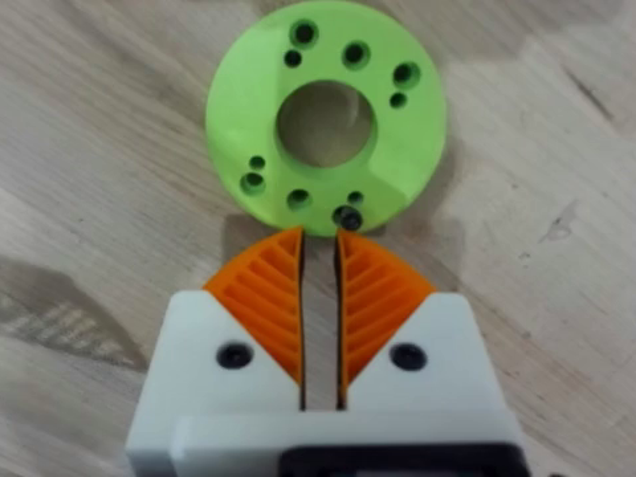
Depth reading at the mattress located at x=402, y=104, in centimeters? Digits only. Not in view.
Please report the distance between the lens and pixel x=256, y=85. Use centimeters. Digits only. 17.2
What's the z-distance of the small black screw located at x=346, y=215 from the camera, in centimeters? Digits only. 19.1
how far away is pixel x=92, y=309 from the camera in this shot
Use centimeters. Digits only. 23.1
